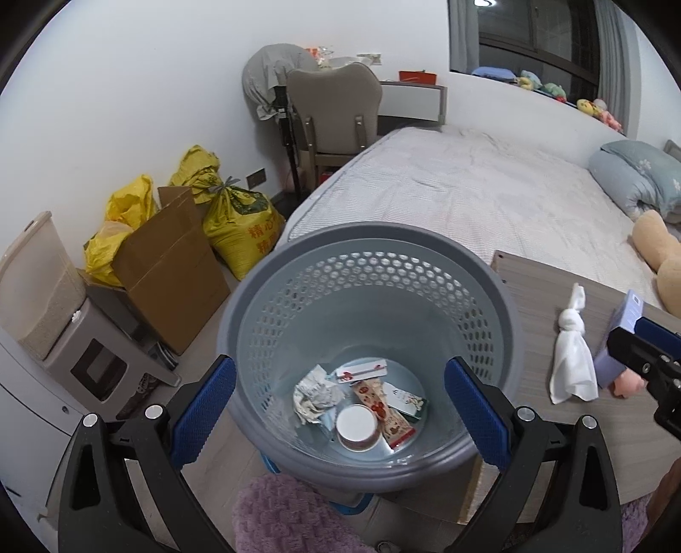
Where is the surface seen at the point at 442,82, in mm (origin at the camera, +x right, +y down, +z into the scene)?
(642, -1288, 1197)

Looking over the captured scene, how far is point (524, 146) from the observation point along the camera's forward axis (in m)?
1.146

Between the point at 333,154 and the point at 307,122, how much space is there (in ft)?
0.713

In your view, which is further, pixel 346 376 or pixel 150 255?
pixel 150 255

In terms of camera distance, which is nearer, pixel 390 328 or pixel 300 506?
pixel 300 506

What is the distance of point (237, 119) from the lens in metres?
1.144

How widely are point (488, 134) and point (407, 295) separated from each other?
5.144ft

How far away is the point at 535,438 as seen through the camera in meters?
0.050

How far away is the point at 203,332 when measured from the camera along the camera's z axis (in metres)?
1.005

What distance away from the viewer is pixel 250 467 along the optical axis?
24.84 inches

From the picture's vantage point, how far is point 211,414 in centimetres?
8.3

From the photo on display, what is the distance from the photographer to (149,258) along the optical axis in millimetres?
672

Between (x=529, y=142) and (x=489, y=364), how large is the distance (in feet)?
5.795

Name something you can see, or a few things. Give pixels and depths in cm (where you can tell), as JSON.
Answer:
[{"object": "grey checked cover", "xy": [468, 200], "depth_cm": 59.4}, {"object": "cardboard box", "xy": [170, 264], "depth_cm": 77.4}, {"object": "grey stool", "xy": [107, 357]}, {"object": "grey perforated waste basket", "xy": [366, 238], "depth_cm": 30.3}, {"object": "round white lid", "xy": [356, 426], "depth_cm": 30.6}, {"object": "purple rug", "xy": [290, 515]}]

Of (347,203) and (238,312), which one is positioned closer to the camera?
(238,312)

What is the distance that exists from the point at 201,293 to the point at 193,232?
26.3 centimetres

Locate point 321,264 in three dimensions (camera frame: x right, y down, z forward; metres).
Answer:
(-0.023, -0.025, 0.313)

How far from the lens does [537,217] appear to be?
1.790 ft
